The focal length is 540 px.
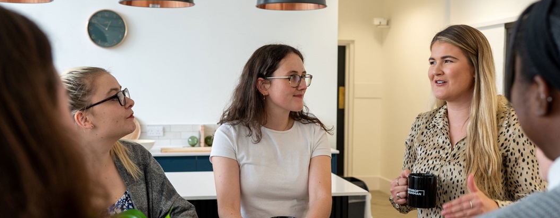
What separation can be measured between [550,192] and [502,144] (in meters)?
1.23

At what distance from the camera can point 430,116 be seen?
2006 millimetres

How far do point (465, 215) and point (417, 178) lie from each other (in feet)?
0.69

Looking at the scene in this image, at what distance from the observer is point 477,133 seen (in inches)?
68.9

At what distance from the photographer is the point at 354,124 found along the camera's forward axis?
7.40 meters

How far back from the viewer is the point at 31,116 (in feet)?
2.05

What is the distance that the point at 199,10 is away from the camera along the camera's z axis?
17.3 ft

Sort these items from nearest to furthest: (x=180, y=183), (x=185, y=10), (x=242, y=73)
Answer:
(x=242, y=73) < (x=180, y=183) < (x=185, y=10)

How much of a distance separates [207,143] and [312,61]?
1345 mm

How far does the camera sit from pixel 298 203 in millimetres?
2050

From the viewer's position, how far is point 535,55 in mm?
608

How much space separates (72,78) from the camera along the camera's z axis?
6.04ft

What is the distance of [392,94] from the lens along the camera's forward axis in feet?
23.3

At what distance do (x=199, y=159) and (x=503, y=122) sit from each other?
11.0ft

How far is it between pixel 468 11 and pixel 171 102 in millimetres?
3139

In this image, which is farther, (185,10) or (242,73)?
(185,10)

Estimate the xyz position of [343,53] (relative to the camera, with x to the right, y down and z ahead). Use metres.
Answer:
(0.87, -0.78, 7.46)

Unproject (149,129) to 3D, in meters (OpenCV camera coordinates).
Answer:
(-1.27, 0.19, 5.23)

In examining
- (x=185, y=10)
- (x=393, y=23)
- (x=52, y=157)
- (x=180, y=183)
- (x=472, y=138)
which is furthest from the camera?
(x=393, y=23)

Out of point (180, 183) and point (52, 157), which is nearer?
point (52, 157)

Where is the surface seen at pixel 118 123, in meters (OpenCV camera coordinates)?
(-0.56, 0.05, 1.87)

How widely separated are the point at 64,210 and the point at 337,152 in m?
4.47

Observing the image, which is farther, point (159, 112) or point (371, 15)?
point (371, 15)
